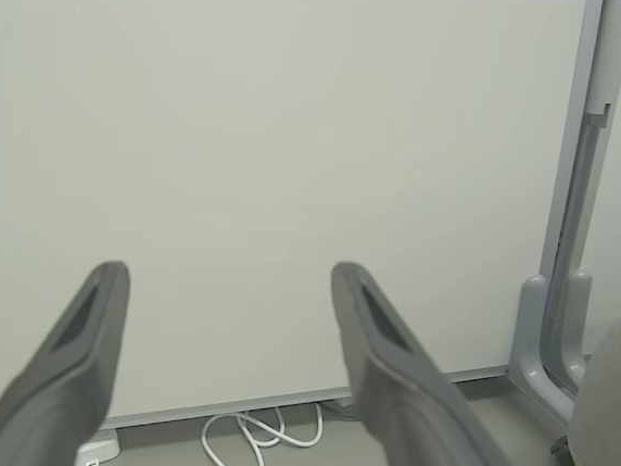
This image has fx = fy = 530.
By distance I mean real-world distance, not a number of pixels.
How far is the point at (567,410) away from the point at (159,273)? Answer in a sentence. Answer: A string stretched from the point at (567,410) to the point at (159,273) would measure 63.7 cm.
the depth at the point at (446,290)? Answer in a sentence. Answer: The point at (446,290) sits 83.9 cm from the camera.
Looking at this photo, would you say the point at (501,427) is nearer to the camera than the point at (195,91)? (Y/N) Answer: N
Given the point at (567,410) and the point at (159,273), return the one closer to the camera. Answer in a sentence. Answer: Comparing the point at (567,410) with the point at (159,273), the nearer to the camera is the point at (159,273).
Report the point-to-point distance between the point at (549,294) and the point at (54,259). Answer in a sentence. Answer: Taking depth into account, the point at (549,294) and the point at (54,259) are 75.9 cm apart.
